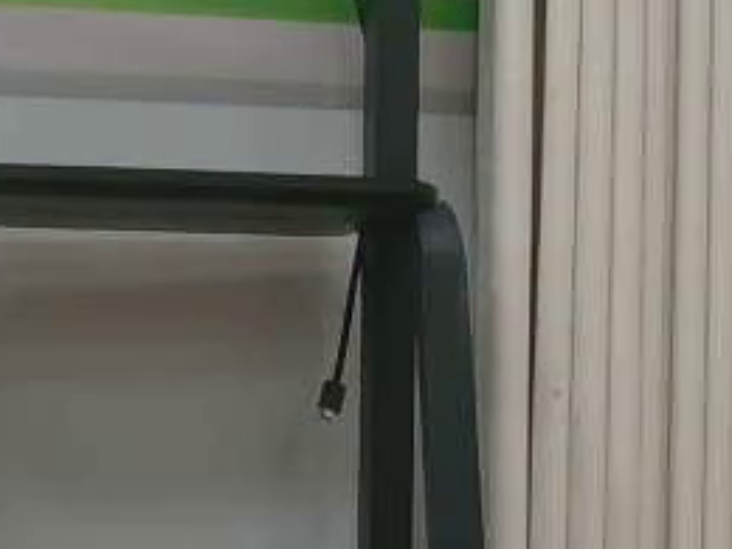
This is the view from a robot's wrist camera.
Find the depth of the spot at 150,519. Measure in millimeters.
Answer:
approximately 1063mm
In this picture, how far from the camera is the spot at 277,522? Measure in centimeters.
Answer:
approximately 109.4cm
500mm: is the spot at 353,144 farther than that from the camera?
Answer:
yes
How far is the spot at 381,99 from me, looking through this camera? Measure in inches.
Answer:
approximately 40.1in
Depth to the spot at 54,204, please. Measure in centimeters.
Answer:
approximately 82.1cm
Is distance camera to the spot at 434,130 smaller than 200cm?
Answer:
yes
